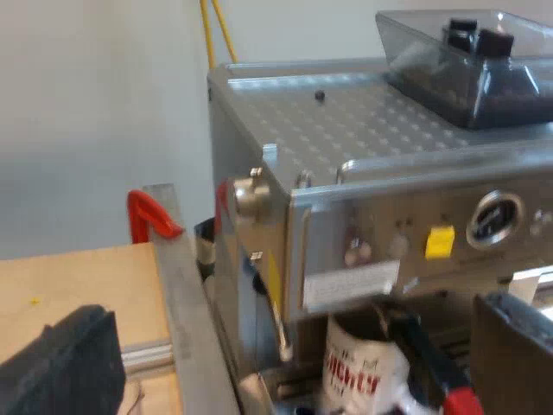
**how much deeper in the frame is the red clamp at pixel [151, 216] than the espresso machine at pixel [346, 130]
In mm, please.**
354 mm

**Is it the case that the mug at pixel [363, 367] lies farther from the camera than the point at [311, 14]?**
no

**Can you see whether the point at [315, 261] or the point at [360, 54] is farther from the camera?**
the point at [360, 54]

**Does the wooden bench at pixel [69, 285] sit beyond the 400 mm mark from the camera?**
yes

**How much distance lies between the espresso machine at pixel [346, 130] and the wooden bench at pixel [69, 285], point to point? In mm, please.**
486 mm

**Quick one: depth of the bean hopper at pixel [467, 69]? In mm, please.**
381 mm

